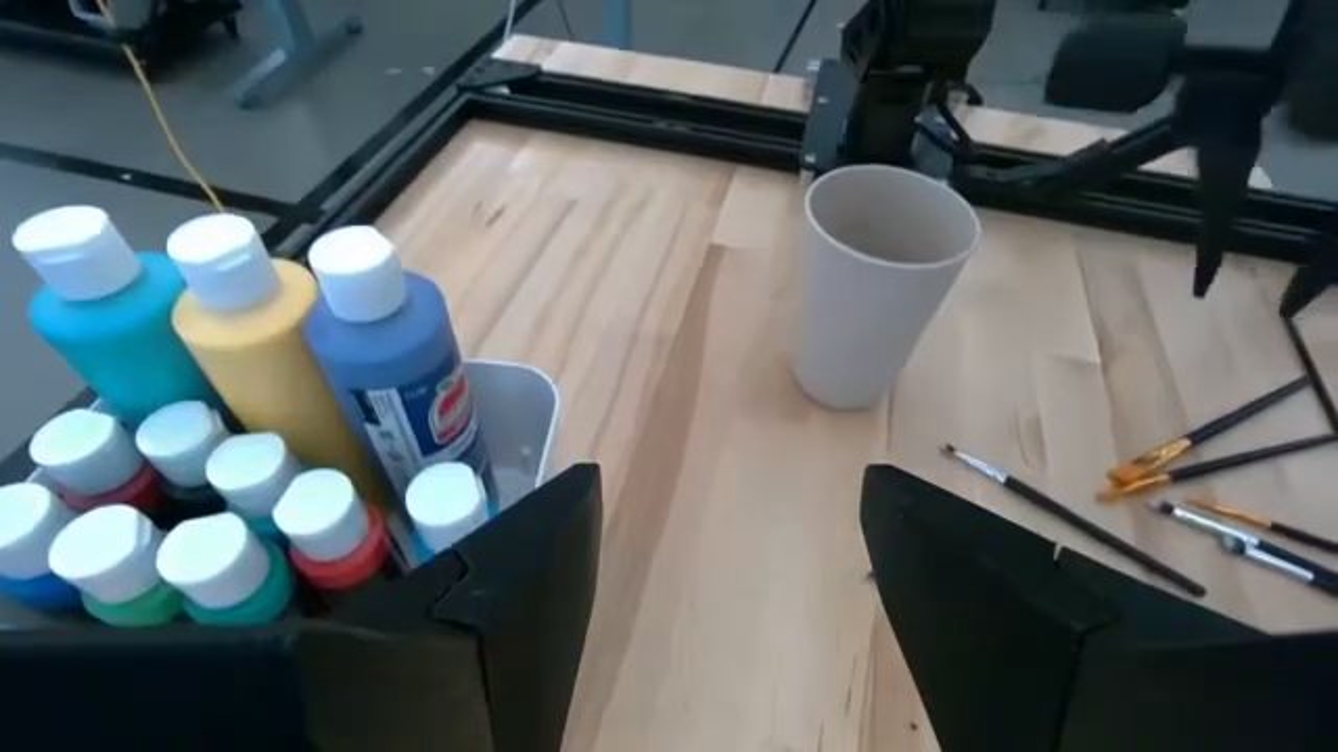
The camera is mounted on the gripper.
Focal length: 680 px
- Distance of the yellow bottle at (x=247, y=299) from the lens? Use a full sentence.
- In this image, the depth of the yellow bottle at (x=247, y=299) is roughly 0.234 m.
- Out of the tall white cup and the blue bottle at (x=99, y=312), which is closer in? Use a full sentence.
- Depth-wise, of the tall white cup and the blue bottle at (x=99, y=312), the nearer is the blue bottle.
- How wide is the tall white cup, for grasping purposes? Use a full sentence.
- The real-world width of the tall white cup is close to 0.067 m.
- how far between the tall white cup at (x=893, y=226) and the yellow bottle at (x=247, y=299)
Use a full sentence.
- A string stretched from the tall white cup at (x=893, y=226) to the yellow bottle at (x=247, y=299) would measure 0.305 m.
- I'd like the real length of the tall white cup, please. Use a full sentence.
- The span of the tall white cup along its longest direction is 0.128 m.
